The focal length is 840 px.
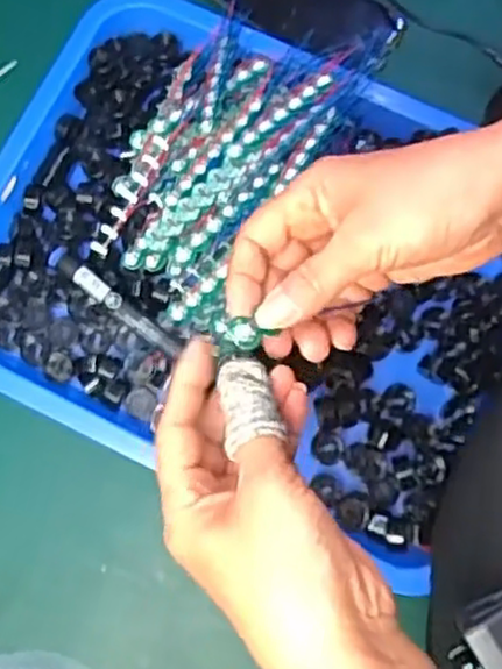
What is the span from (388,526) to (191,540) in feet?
0.771

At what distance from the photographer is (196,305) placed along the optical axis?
1.777 feet

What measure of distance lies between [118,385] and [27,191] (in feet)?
0.491

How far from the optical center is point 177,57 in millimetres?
600

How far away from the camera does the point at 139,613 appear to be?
0.542 m

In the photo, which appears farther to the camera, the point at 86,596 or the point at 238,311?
the point at 86,596

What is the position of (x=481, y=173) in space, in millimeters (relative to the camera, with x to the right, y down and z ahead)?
(95, -67, 346)

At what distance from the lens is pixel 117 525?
0.570 metres

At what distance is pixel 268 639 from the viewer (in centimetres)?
30.2

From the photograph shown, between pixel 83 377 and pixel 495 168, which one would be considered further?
pixel 83 377

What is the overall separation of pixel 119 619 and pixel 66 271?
0.221m

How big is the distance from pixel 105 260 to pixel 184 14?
189 millimetres

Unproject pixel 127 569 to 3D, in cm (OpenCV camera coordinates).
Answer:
(-8.0, 15.0, 55.0)

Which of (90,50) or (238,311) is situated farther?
(90,50)

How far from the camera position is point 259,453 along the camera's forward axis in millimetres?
335

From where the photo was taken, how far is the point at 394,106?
571mm

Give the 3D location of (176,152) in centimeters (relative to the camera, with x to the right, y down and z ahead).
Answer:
(-5.0, -12.1, 54.6)

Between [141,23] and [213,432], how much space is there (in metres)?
0.341

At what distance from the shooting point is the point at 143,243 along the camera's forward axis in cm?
53.8

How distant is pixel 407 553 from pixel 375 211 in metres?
0.253

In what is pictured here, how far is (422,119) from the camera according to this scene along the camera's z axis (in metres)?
0.573
